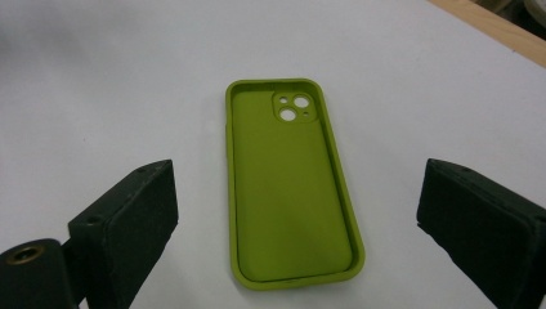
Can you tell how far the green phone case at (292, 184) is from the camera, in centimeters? 19.0 centimeters
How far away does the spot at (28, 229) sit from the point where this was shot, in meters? 0.164 meters
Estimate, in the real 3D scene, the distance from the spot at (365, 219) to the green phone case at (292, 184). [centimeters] 5.2 centimeters
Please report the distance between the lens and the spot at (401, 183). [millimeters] 197 millimeters
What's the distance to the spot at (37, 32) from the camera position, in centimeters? 25.8 centimeters
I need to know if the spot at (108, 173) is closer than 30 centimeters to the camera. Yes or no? yes
